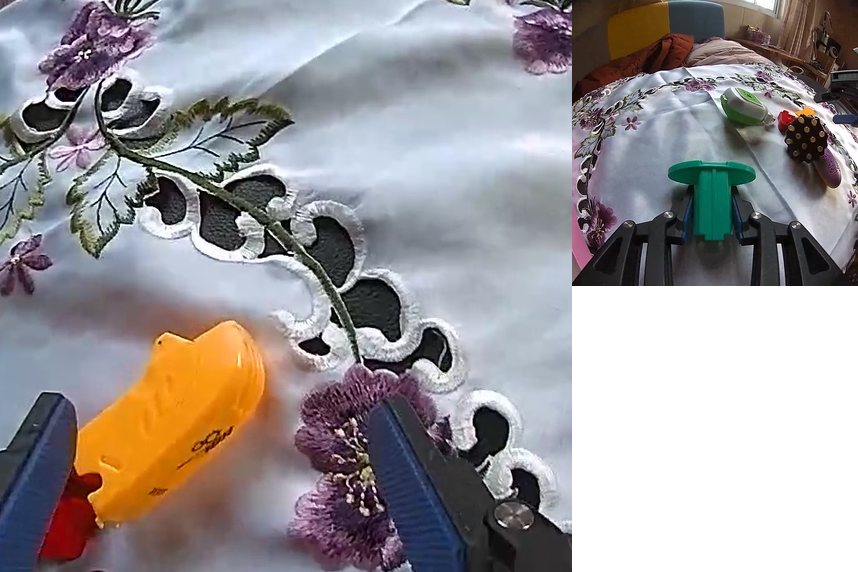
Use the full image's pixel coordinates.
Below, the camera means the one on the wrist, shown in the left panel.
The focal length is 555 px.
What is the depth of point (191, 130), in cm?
22.2
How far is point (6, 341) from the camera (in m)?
0.207
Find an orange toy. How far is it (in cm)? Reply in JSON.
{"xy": [174, 433], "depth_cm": 14.9}
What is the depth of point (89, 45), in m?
0.267
